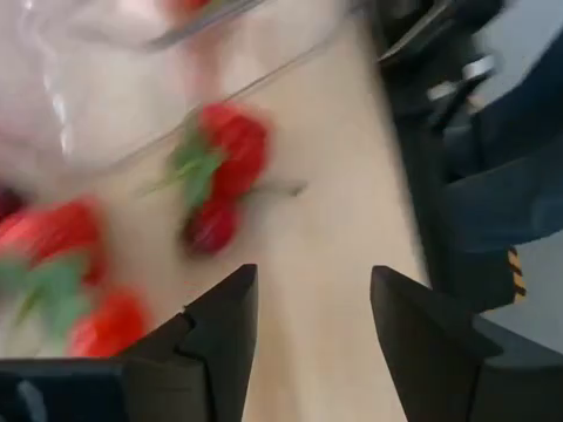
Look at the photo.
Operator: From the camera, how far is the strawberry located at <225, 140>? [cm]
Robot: 11.9 cm.
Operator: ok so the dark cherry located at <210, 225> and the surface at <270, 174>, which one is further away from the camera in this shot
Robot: The surface at <270, 174>.
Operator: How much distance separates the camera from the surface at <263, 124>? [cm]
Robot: 12.8 cm.
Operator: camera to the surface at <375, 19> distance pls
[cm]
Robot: 15.3 cm.
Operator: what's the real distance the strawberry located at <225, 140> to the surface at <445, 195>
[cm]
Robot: 10.1 cm.
